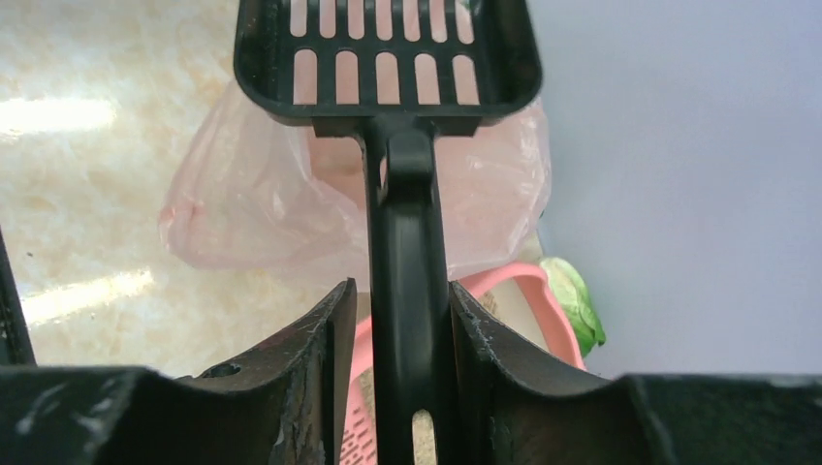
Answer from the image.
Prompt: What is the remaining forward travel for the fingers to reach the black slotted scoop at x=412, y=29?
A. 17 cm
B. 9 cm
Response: B. 9 cm

